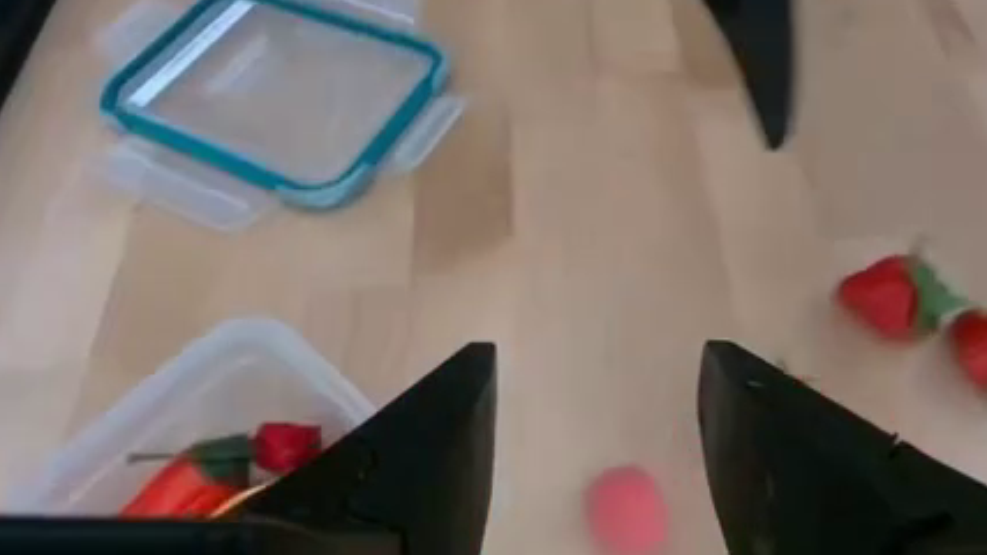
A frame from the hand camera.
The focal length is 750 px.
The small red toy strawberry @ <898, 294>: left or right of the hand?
Right.

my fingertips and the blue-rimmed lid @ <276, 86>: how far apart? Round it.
Around 14 in.

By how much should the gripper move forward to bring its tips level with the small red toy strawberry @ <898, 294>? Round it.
Around 7 in.

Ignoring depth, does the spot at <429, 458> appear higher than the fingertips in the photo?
No.

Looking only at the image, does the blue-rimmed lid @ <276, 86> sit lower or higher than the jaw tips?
Higher.

